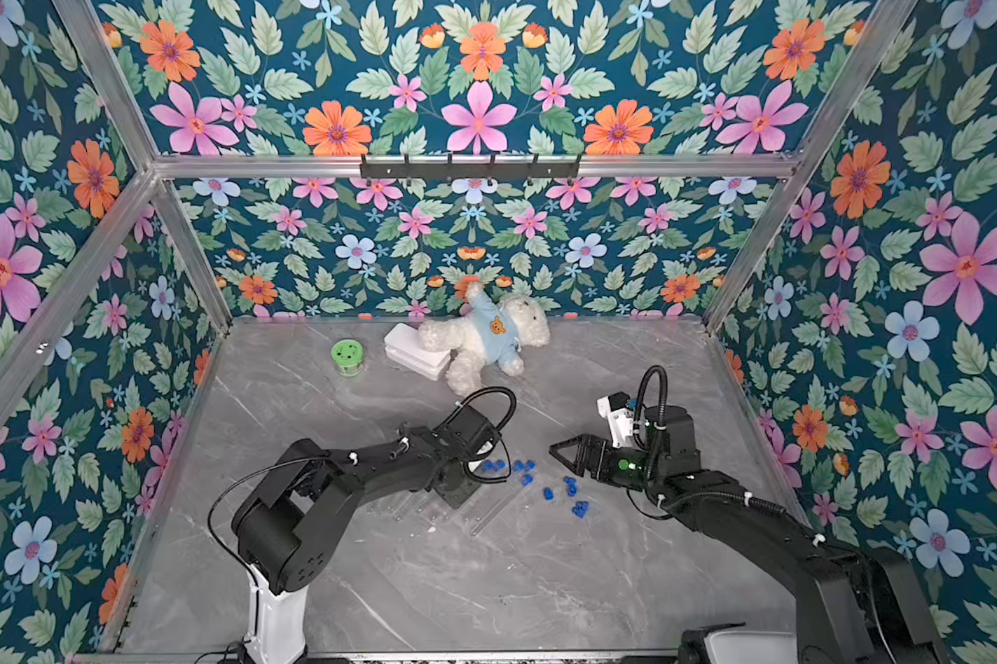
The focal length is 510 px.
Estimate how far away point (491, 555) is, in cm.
88.2
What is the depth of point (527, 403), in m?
1.082
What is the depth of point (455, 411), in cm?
79.1
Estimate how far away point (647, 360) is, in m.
1.157
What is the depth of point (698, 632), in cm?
66.8
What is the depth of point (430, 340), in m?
1.048
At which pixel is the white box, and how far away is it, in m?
(403, 343), 1.122 m
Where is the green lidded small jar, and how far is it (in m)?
(347, 355), 1.096 m
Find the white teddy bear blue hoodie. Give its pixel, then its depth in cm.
(491, 330), 109.3 cm
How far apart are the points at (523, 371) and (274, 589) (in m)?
0.708
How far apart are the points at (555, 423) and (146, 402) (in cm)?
79.8
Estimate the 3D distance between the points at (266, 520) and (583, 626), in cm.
56.0
